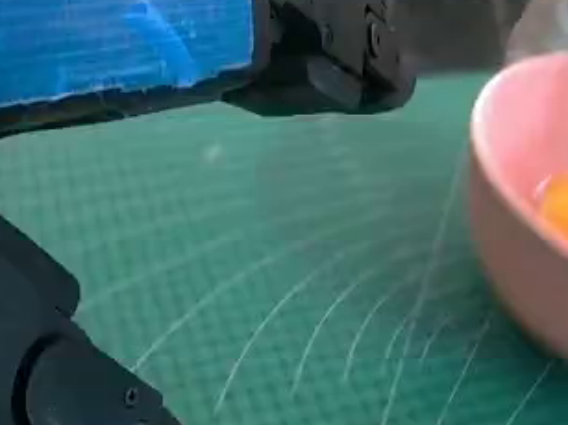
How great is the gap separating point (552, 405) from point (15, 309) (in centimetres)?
31.2

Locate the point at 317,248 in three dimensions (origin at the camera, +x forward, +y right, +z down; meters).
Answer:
(0.396, 0.018, 0.019)

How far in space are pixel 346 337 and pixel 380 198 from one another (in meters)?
0.108

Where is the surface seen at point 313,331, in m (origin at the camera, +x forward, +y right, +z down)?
(0.354, 0.014, 0.057)

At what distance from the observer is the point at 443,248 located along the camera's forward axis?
0.411m

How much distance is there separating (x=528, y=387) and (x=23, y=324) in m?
0.309

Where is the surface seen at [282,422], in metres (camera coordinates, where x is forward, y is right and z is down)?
(0.317, -0.001, 0.090)

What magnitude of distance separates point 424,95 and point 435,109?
0.018 m

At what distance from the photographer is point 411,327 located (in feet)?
1.199

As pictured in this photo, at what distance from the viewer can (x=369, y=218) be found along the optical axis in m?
0.419

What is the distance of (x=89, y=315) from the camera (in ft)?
1.119

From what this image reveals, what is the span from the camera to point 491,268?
345 millimetres

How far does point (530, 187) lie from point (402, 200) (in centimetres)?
7.2

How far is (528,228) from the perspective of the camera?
0.301 metres

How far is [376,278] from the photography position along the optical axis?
38.6 centimetres

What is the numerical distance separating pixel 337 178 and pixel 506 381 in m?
0.154

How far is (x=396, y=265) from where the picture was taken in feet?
1.297

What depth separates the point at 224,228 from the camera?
1.302 ft
